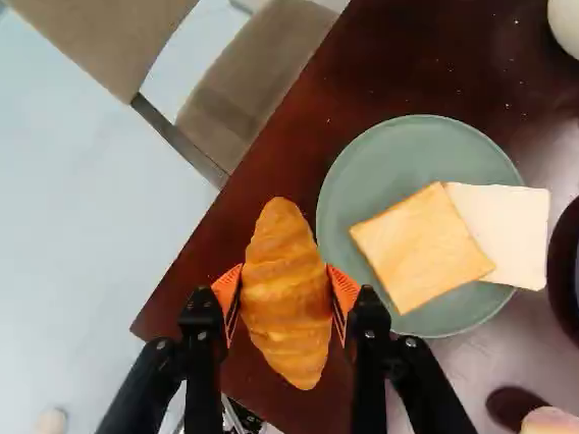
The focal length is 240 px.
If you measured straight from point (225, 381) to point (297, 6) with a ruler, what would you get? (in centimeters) 82 centimeters
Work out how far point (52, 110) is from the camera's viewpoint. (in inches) 41 inches
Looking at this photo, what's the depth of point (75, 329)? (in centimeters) 95 centimeters
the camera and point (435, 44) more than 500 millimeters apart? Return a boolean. false
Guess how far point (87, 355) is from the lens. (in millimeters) 936 millimeters
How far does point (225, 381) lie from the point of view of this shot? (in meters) 0.27 meters
